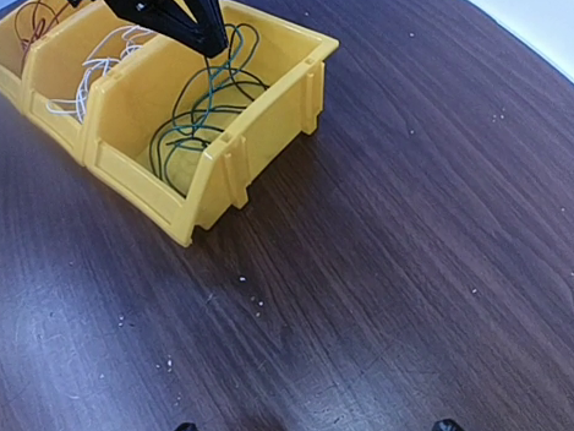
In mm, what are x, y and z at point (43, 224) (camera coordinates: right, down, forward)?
(-206, 7, 310)

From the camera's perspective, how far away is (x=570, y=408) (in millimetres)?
218

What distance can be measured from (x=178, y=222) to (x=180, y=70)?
141mm

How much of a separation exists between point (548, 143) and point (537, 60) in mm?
143

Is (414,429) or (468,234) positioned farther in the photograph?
(468,234)

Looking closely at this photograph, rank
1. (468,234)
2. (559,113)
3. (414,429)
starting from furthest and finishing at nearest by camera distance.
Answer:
(559,113)
(468,234)
(414,429)

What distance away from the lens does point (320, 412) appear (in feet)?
0.764

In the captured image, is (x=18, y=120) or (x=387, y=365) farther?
(x=18, y=120)

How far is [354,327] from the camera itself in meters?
0.261

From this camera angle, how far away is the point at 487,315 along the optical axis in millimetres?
259

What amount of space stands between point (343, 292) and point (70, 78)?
0.312m

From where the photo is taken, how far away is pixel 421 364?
0.803ft

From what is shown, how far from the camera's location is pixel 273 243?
0.295 metres

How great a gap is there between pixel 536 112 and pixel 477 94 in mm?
66

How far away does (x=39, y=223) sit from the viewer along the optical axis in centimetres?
31.1

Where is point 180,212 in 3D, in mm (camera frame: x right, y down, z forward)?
(-68, -2, 259)

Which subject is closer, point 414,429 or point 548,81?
point 414,429

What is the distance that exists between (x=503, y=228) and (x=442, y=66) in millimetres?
193

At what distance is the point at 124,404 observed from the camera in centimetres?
23.7

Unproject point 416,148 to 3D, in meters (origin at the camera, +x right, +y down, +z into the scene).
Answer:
(0.109, -0.057, 0.335)

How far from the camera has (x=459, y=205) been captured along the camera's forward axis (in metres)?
0.306

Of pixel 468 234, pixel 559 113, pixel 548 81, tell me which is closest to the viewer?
pixel 468 234

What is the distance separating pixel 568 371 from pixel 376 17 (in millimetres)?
413
